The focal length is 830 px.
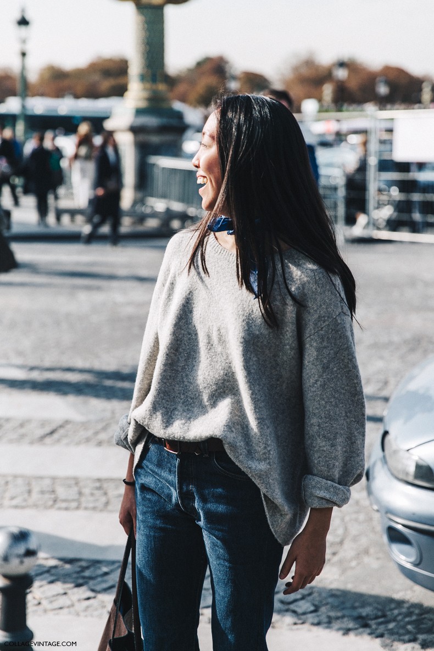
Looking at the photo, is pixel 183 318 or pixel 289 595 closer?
pixel 183 318

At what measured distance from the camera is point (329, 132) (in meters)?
27.7

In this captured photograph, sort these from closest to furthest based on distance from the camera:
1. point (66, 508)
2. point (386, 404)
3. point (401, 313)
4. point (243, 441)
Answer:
point (243, 441) → point (66, 508) → point (386, 404) → point (401, 313)

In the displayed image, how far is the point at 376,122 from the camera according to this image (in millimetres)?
15172

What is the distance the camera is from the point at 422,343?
7.73m

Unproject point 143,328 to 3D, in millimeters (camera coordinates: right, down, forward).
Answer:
(-729, 27, 8172)

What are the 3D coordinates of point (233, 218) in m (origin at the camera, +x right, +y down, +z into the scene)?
(0.04, -0.23, 1.82)

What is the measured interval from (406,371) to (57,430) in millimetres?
2983

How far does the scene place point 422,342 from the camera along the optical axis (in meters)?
7.76

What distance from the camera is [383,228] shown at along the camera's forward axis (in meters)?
16.5

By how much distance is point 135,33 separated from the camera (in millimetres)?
16953

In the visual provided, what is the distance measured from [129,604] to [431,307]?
8.01 meters

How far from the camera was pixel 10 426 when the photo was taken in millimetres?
5289

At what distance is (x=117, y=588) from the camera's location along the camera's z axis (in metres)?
2.04

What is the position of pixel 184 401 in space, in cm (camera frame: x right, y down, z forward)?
(-7, 17, 187)

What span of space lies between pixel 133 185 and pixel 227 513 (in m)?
16.1

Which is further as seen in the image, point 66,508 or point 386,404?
point 386,404

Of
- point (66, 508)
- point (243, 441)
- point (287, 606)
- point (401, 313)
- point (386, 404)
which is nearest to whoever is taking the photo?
point (243, 441)

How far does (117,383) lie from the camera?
6.24m

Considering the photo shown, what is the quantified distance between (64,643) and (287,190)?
1935 millimetres

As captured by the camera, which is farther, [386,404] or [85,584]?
[386,404]

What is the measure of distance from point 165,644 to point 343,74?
41933 millimetres

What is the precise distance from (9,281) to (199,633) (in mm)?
8082
